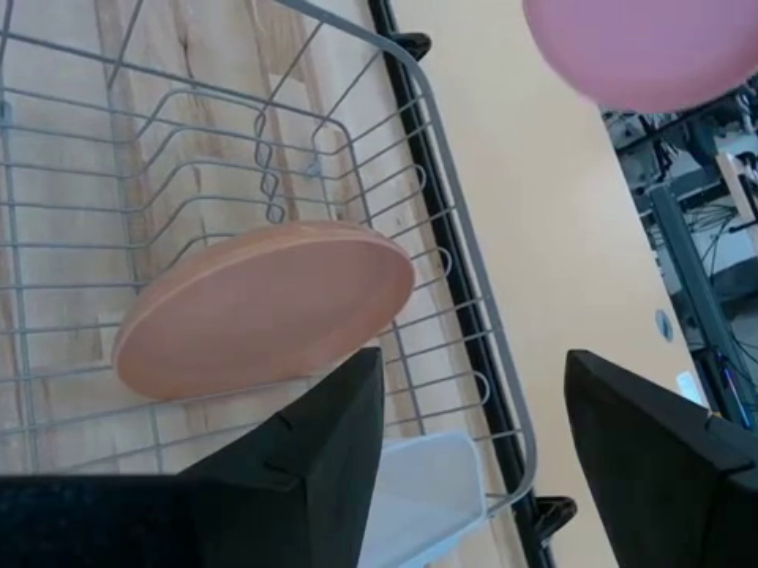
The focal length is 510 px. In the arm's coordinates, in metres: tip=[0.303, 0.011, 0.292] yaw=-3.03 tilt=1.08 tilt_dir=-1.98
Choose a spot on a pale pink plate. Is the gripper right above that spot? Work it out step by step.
Pale pink plate: at (267, 306)
Spot straight below the gripper: (101, 496)
Offset right in the image ≈ 0.037 m
Offset up in the image ≈ 0.102 m
Image right, in the arm's axes = (cos(yaw), sin(yaw)) = (cos(-3.03), sin(-3.03)) = (-0.994, -0.111)
Image up, in the arm's axes = (-sin(yaw), cos(yaw)) = (0.111, -0.994)
Move = offset right × image right + offset up × image up = 0.037 × (-0.994, -0.111) + 0.102 × (0.111, -0.994) = (-0.025, -0.105) m
New position = tip + move = (0.303, 0.011) + (-0.025, -0.105) = (0.278, -0.094) m
Distance to move = √((-0.025)² + (-0.105)²) = 0.108 m
Lined up (within 0.02 m)? 0.108 ≥ 0.02, so no
